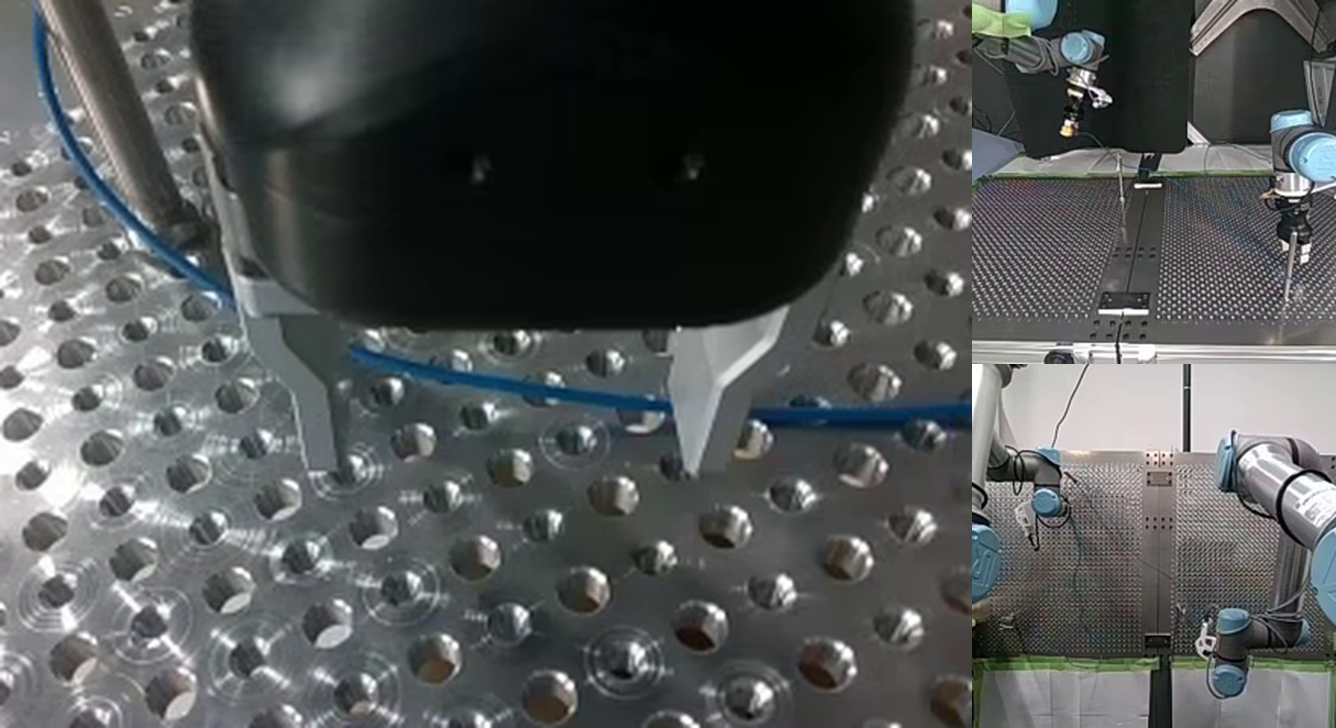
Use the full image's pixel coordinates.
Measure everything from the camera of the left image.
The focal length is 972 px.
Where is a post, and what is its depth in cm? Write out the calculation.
Location: (120, 123)
Endpoints: (95, 130), (141, 108)
Size in pixels = √((141 - 95)² + (130 - 108)²) = 51 px
True size ≈ 1.1 cm
Depth = focal length · true size / size in pixels = 972 · 1.1 / 51 = 21.0 cm
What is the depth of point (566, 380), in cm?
19.7
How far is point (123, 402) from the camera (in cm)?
20.5
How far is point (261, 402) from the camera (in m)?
0.202
